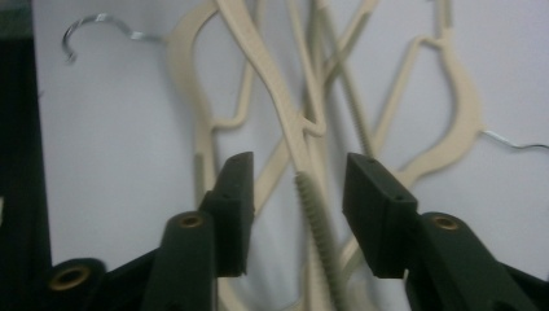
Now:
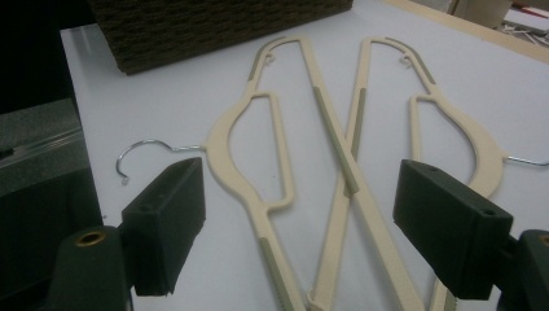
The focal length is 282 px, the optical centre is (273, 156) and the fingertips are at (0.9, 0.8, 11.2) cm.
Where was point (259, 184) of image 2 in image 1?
[214, 97]
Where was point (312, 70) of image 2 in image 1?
out of view
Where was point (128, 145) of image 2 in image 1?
[79, 18]
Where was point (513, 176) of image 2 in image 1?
[481, 151]
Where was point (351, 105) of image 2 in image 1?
[347, 28]
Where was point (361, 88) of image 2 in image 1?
[365, 13]
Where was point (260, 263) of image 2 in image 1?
[191, 179]
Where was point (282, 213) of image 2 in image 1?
[229, 132]
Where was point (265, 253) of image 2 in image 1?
[198, 170]
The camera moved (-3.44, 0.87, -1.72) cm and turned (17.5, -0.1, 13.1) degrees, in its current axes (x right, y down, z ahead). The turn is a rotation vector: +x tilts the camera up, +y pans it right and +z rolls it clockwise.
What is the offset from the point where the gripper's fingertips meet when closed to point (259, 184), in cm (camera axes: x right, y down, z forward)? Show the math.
In image 1: (214, 97)
Lens distortion: small
Corrected for the turn = (214, 97) rotated by (-17.5, 0.1, -13.1) degrees = (213, 198)
Shift in x = 213 − 259 = -46 px
Pixels from centre = 213 − 273 = -60 px
Depth = (focal length × move right − pixels from centre × move ahead) ÷ shift = (282 × (-3.44) − (-60) × (-1.72)) ÷ (-46) = (-970.08 − 103.2) ÷ (-46) = -1073.28 ÷ (-46) = 23.3 cm
Right of the camera = (x − centre x) × depth ÷ focal length = (259 − 273) × 23.3 ÷ 282 = -1.2 cm
Down from the camera = (y − centre y) × depth ÷ focal length = (184 − 156) × 23.3 ÷ 282 = 2.3 cm
Offset = (right, down, depth) − fingertips = (-1.2, 2.3, 23.3) − (0.9, 0.8, 11.2) = (-2.1, 1.5, 12.1) cm
Between the fingers? no
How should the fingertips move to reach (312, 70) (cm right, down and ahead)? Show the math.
In image 1: out of view, so can't triangulate
Estimated depth ≈ 34.3 cm
Right of the camera = (x − centre x) × depth ÷ focal length = (312 − 273) × 34.3 ÷ 282 = 4.7 cm
Down from the camera = (y − centre y) × depth ÷ focal length = (70 − 156) × 34.3 ÷ 282 = -10.5 cm
Offset = (right, down, depth) − fingertips = (4.7, -10.5, 34.3) − (0.9, 0.8, 11.2) = (3.8, -11.3, 23.1) cm
Between the fingers? no
